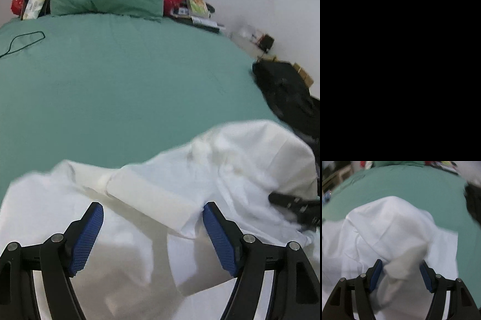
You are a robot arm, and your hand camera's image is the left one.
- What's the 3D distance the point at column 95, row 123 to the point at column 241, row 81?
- Approximately 45.7 centimeters.
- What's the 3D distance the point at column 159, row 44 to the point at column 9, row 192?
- Approximately 52.1 centimeters.
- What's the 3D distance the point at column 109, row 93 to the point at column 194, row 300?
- Approximately 30.5 centimeters.
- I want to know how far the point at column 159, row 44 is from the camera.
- The camera is 43.5 centimeters from the point at column 159, row 44.
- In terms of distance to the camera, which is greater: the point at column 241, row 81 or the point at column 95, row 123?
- The point at column 241, row 81, by depth.
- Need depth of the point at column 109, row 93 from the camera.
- Estimated at 25.3 centimeters.
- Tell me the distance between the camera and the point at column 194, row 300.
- Roughly 12.7 centimeters from the viewpoint.
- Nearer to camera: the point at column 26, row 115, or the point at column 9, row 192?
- Closer: the point at column 9, row 192
